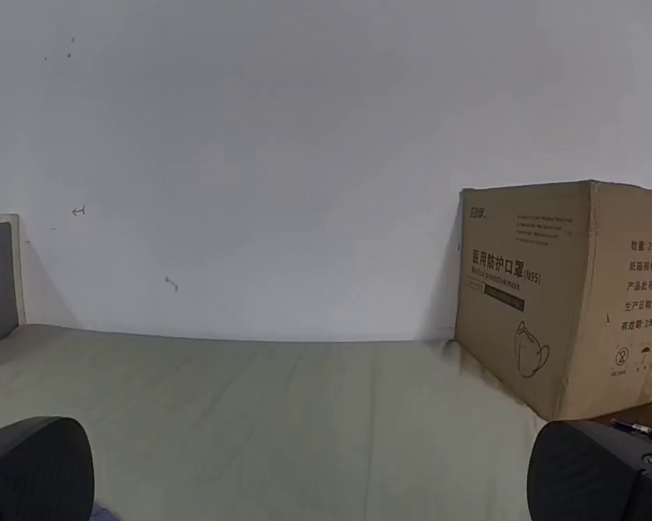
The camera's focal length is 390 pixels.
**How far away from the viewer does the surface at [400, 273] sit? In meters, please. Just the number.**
1.234

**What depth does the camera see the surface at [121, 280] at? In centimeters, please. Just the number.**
115.6

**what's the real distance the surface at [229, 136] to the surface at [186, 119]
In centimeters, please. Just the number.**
15.4

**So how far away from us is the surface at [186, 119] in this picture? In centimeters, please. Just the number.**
111.2

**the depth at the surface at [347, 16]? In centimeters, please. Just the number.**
111.0

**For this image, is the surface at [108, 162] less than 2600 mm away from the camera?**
yep

